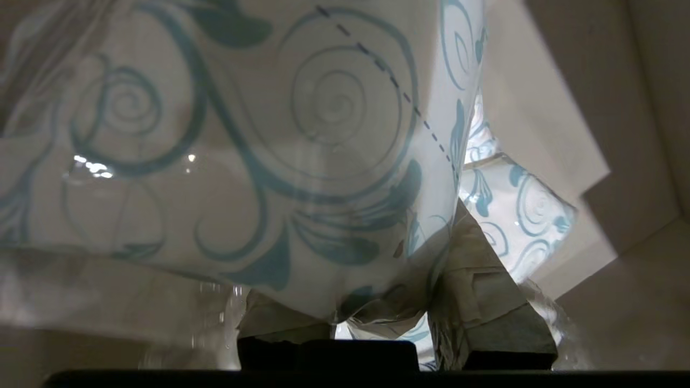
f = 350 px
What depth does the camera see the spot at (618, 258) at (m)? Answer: Close to 0.300 m.
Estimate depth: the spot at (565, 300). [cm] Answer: I'd say 31.1 cm.
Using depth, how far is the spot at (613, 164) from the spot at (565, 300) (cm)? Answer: My estimate is 14.1 cm.
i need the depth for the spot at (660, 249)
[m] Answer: I'd estimate 0.282 m.
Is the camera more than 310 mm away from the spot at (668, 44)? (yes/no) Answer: no
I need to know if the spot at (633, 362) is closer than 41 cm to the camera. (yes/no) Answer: yes
